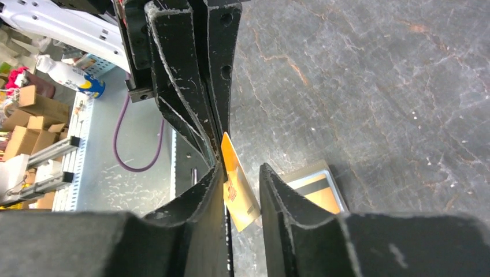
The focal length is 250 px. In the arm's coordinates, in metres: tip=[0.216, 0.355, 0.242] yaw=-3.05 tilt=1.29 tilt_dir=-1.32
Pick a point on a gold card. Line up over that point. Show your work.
Gold card: at (240, 200)
Spot straight below the gripper: (326, 203)
Gap right in the picture ≈ -0.017 m
Gap up in the picture ≈ -0.015 m
Picture right, in the arm's axes = (cos(yaw), sin(yaw)) = (cos(-3.05), sin(-3.05)) = (-0.996, -0.091)
Picture up, in the arm's axes = (-sin(yaw), cos(yaw)) = (0.091, -0.996)
Move = gap right * picture right + gap up * picture up = -0.017 * (-0.996, -0.091) + (-0.015) * (0.091, -0.996) = (0.016, 0.016) m
New position = tip + move = (0.216, 0.355) + (0.016, 0.016) = (0.232, 0.371) m
Length of the move = sqrt(0.016^2 + 0.016^2) = 0.023 m
Already lined up (within 0.02 m)? 0.023 >= 0.02, so no
